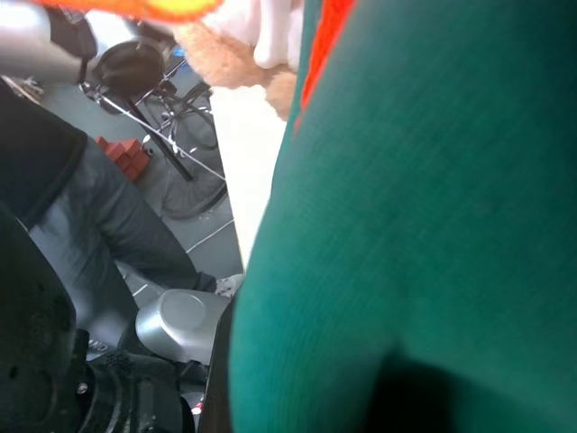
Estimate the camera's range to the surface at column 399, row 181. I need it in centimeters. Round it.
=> Depth: 7 cm.
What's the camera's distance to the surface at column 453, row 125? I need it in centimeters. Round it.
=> Approximately 7 cm.
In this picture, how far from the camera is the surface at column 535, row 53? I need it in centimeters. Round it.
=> 7 cm or so.
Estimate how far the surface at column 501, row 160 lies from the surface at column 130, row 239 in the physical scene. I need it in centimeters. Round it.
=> Somewhere around 86 cm.
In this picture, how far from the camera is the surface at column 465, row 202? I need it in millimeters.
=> The camera is 68 mm from the surface at column 465, row 202.
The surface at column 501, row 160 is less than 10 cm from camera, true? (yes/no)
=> yes
